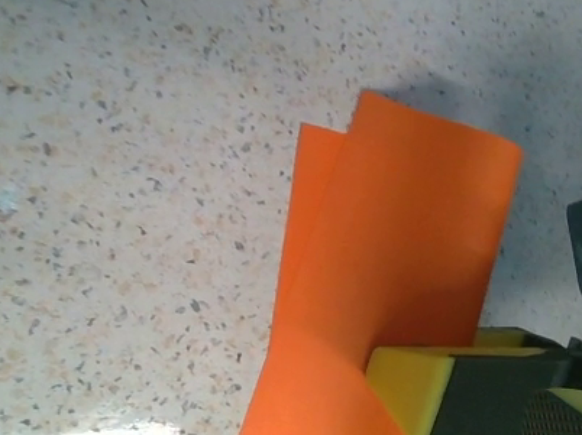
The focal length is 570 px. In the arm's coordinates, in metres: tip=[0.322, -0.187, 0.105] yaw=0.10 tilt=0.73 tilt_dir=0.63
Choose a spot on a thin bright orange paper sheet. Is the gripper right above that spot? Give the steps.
Thin bright orange paper sheet: at (398, 210)
Where the gripper would land: (65, 286)
Offset right in the picture: about 0.128 m
Offset up in the picture: about 0.015 m
Picture right, in the arm's axes = (cos(yaw), sin(yaw)) = (cos(0.10), sin(0.10)) = (0.995, 0.100)
Picture up, in the arm's axes = (-sin(yaw), cos(yaw)) = (-0.100, 0.995)
Move = offset right * picture right + offset up * picture up = 0.128 * (0.995, 0.100) + 0.015 * (-0.100, 0.995) = (0.126, 0.028) m
Goal = tip + move = (0.322, -0.187) + (0.126, 0.028) = (0.448, -0.159) m
Distance to move = sqrt(0.126^2 + 0.028^2) = 0.129 m
Lined up (within 0.02 m)? 0.129 >= 0.02, so no
